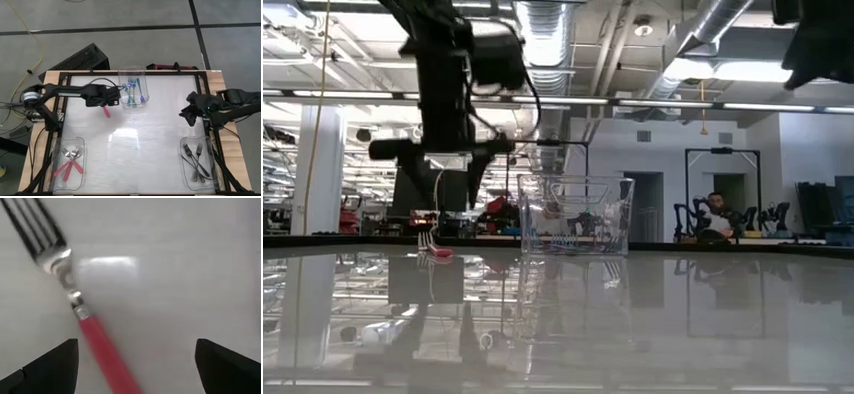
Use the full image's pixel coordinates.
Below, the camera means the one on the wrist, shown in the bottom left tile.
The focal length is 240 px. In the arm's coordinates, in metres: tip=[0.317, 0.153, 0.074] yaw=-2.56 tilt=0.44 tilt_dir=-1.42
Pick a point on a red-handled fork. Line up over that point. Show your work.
Red-handled fork: at (99, 327)
Spot straight below the gripper: (109, 338)
Offset right in the picture ≈ -0.008 m
Offset up in the picture ≈ 0.009 m
Picture right, in the arm's axes = (cos(yaw), sin(yaw)) = (cos(-2.56), sin(-2.56)) = (-0.836, -0.549)
Picture up, in the arm's axes = (-sin(yaw), cos(yaw)) = (0.549, -0.836)
Move = offset right × picture right + offset up × picture up = -0.008 × (-0.836, -0.549) + 0.009 × (0.549, -0.836) = (0.012, -0.003) m
Target = tip + move = (0.317, 0.153) + (0.012, -0.003) = (0.329, 0.150) m
Length of the move = √(0.012² + (-0.003)²) = 0.012 m
Already lined up (within 0.02 m)? 0.012 < 0.02, so yes
